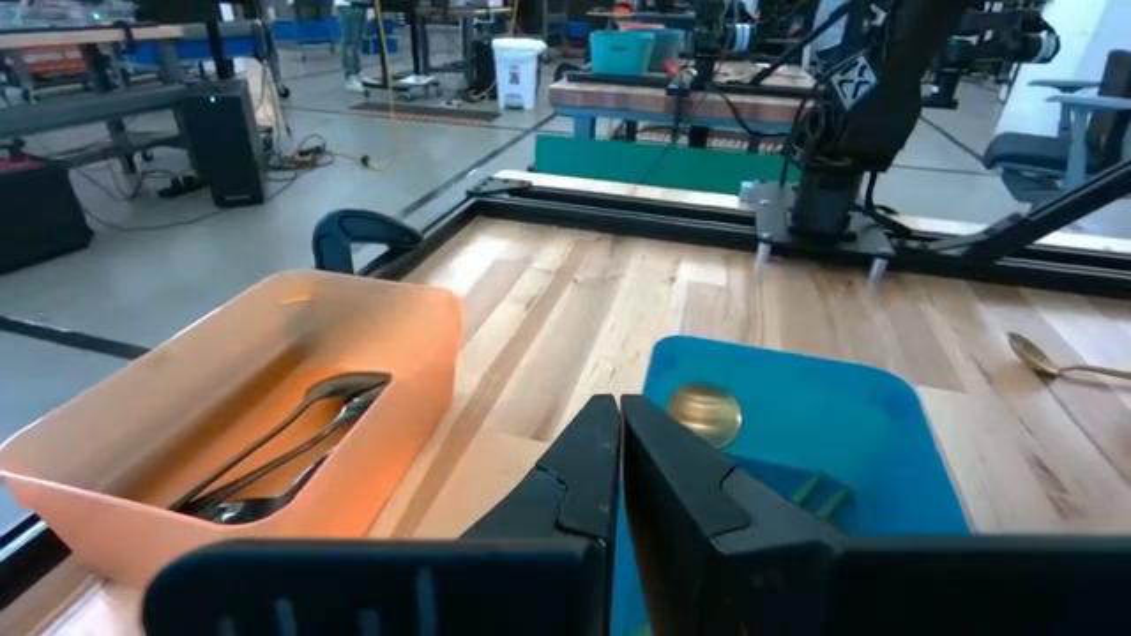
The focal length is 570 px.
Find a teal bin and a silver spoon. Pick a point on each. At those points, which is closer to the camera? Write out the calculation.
Teal bin: at (619, 50), depth ≈ 174.7 cm
Silver spoon: at (343, 386), depth ≈ 34.7 cm
Compare the depths: 34.7 < 174.7
Answer: silver spoon
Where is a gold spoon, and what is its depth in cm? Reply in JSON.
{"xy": [1034, 359], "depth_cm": 41.5}
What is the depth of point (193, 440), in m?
0.306
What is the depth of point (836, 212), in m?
0.557
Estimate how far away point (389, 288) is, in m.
0.357
